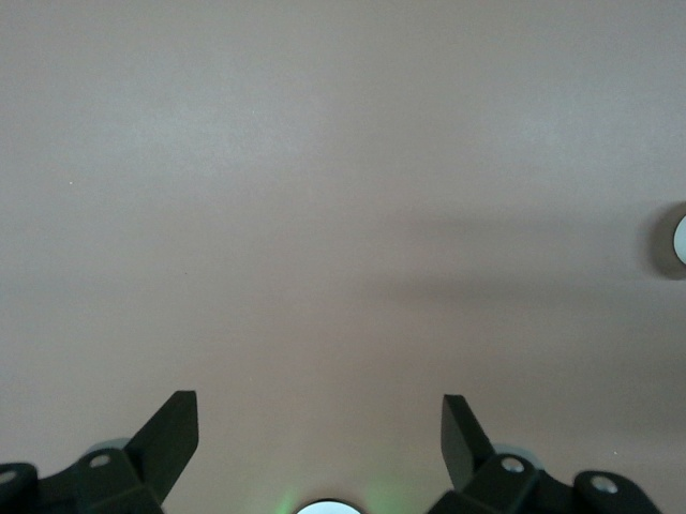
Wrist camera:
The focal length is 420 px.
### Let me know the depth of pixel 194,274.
about 621 millimeters

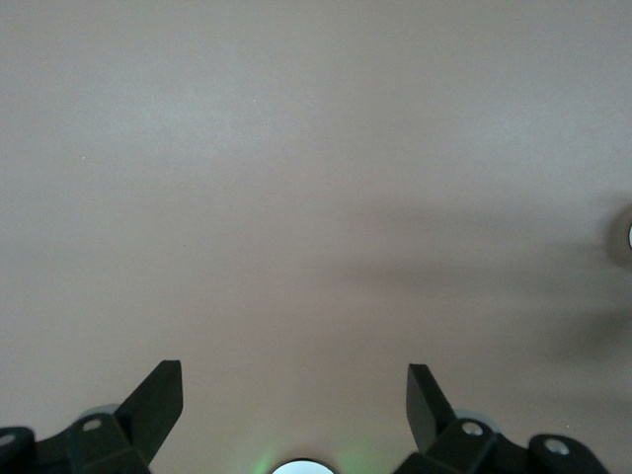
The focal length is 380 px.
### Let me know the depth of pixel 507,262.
about 634 millimeters

